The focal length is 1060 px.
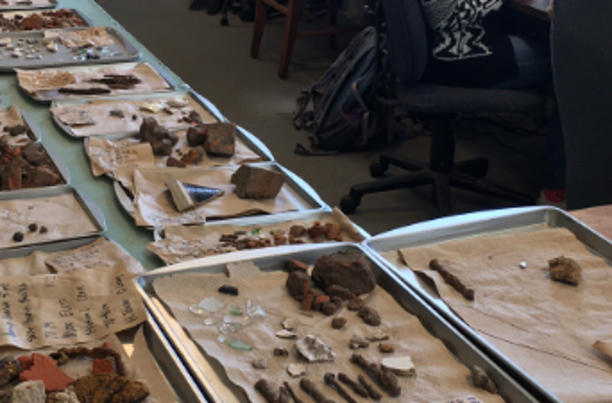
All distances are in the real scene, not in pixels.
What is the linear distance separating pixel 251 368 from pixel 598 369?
1.41ft

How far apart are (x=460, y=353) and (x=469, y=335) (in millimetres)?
43

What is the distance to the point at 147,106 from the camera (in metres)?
2.32

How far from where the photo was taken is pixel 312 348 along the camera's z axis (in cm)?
137

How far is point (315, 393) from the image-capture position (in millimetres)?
1286

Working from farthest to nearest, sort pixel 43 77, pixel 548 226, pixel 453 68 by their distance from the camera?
1. pixel 453 68
2. pixel 43 77
3. pixel 548 226

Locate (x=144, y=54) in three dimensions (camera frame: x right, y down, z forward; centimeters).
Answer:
(-42, -38, 270)

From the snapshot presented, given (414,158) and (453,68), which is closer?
(453,68)

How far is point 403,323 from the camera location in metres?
1.44

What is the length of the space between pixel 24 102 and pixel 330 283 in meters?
1.14

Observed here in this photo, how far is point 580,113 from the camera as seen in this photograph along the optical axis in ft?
8.74

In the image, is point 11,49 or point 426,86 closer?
point 11,49

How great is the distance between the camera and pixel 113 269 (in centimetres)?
152

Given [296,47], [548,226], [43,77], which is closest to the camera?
[548,226]

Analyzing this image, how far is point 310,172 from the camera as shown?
13.3ft

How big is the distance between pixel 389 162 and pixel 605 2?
158 centimetres

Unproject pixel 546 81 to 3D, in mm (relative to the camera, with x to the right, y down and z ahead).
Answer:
(790, -397, 3587)

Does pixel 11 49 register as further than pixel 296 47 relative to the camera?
No

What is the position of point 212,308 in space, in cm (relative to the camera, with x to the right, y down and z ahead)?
(-13, 15, 144)

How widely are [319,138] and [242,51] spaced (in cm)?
138

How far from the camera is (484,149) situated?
445 cm

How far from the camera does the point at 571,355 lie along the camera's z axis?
1.38 m

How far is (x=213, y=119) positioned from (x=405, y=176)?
1556 millimetres
